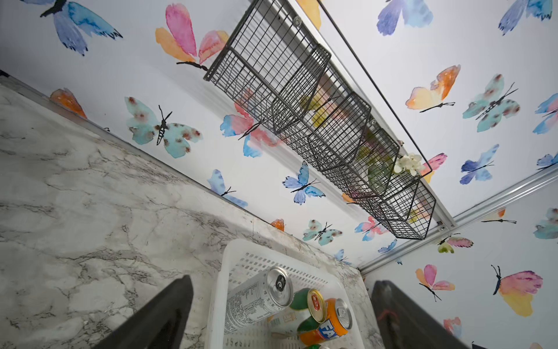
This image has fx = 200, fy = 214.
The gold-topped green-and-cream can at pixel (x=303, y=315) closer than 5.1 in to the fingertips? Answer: no
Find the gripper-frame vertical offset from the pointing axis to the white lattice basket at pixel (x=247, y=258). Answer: down 7.8 in
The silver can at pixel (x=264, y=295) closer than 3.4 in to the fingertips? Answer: no
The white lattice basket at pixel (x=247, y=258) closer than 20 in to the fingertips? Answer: yes
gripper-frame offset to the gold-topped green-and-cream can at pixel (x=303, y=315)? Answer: right 1.5 in, then down 10.8 in, then forward 5.7 in
